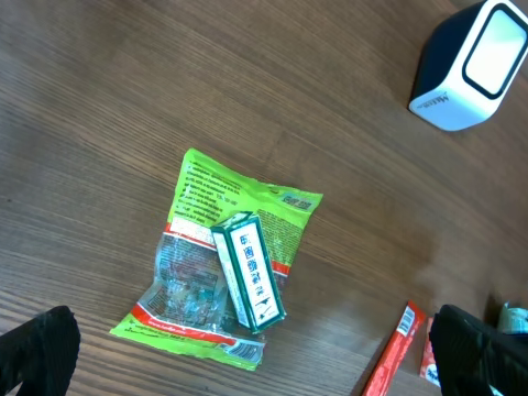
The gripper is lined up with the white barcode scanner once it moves 9.2 inches to the right and 2.2 inches up.
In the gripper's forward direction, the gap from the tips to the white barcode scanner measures 13.1 inches.
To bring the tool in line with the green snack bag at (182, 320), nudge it left.
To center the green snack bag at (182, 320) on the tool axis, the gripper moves 2.3 inches to the left and 5.4 inches down.
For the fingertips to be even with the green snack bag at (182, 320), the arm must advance 5.5 inches.
